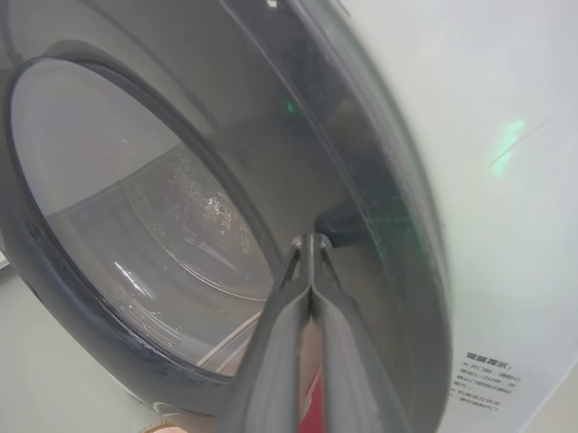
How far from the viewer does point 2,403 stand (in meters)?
0.543

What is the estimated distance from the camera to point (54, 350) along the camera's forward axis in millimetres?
646

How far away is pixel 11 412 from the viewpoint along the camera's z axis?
1.744ft

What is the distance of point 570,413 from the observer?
54.3cm

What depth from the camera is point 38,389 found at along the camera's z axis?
571mm
